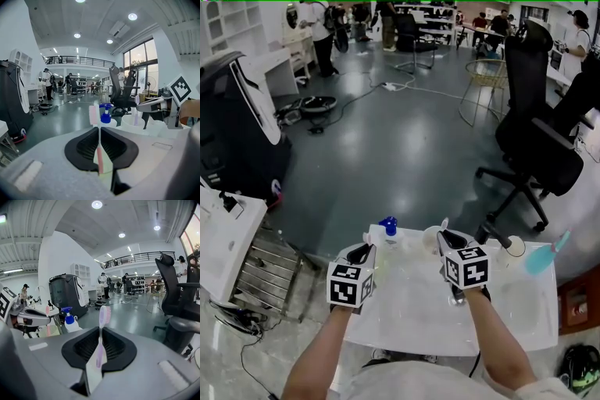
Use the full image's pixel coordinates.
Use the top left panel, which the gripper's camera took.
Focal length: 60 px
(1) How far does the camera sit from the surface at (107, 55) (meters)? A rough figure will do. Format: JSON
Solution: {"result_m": 5.41}
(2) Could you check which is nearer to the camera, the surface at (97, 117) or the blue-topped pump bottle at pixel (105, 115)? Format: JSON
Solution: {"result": "surface at (97, 117)"}
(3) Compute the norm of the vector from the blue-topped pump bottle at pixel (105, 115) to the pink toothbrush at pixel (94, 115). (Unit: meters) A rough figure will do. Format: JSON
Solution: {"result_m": 0.08}
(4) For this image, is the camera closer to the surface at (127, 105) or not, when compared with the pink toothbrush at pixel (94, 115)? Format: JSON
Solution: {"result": false}
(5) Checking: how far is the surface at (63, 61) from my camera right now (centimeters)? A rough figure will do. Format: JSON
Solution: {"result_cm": 439}
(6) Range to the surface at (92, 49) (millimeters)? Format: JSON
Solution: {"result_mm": 4929}
